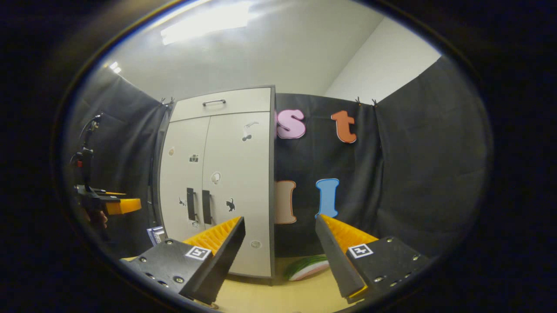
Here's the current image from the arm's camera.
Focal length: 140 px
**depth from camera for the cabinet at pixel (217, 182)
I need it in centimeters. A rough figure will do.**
About 46 centimeters

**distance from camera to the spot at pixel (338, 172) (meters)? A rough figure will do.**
About 0.83 meters

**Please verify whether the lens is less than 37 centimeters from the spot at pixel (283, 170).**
Nope

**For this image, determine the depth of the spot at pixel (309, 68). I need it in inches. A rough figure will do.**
About 60 inches

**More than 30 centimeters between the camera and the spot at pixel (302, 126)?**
Yep

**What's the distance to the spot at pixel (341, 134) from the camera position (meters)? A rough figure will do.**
About 0.87 meters

